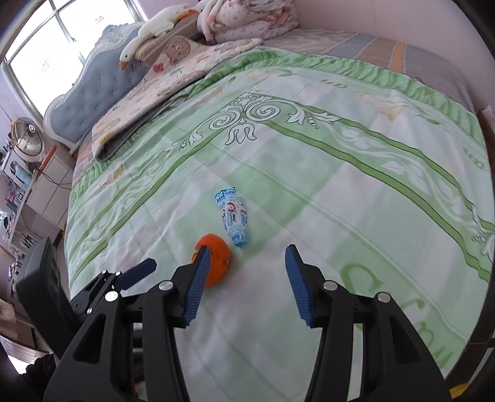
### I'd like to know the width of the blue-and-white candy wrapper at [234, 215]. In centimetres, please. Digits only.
2.8

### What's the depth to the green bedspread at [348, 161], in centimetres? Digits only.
23.1

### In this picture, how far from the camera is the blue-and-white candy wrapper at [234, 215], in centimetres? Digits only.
21.9

